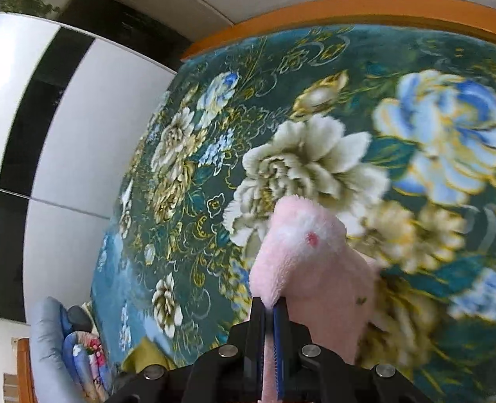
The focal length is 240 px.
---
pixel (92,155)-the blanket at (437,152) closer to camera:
The blanket at (437,152).
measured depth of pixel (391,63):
0.299 m.
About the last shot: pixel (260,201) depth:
0.418 m.
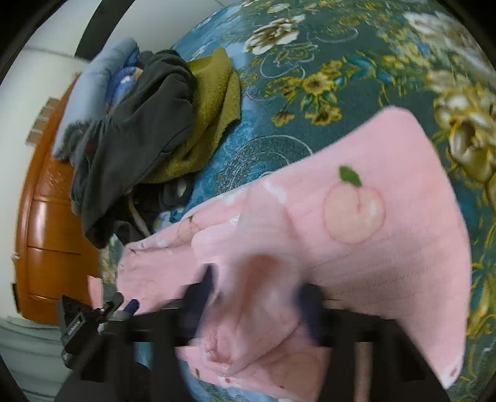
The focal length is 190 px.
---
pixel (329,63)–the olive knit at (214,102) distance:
0.185 m.
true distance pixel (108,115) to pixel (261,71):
0.285 m.
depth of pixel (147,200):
0.343 m.
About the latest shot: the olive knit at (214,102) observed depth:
0.261 m.
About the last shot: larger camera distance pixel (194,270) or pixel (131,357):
Pixel (194,270).
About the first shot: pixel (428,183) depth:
0.228 m.
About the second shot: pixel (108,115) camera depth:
0.241 m.
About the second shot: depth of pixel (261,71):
0.256 m.
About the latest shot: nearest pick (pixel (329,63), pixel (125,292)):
Pixel (329,63).
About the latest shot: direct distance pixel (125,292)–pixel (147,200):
0.228 m.
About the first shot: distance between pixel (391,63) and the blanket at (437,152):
0.182 m.
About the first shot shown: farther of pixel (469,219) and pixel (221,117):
Pixel (221,117).
